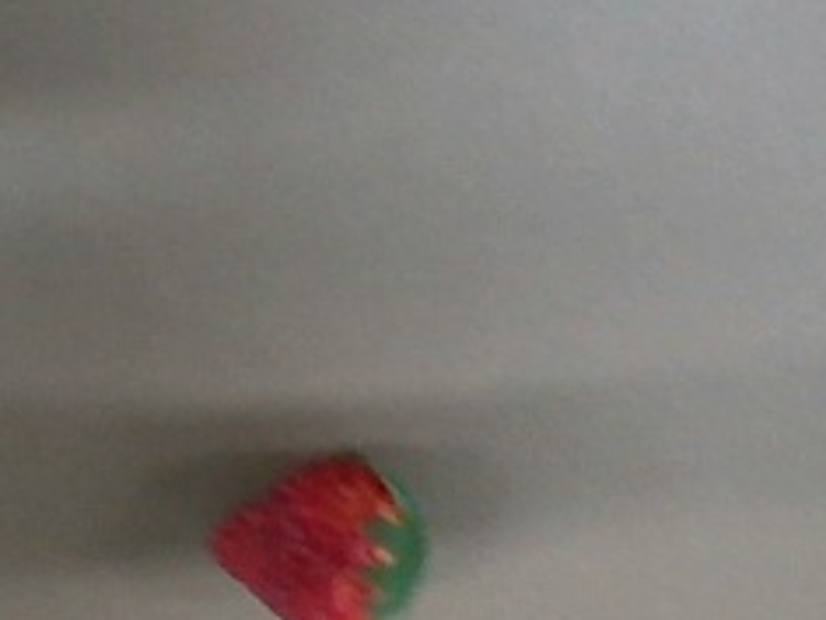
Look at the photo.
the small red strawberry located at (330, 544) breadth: 3.2cm
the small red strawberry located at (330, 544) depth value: 25.1cm
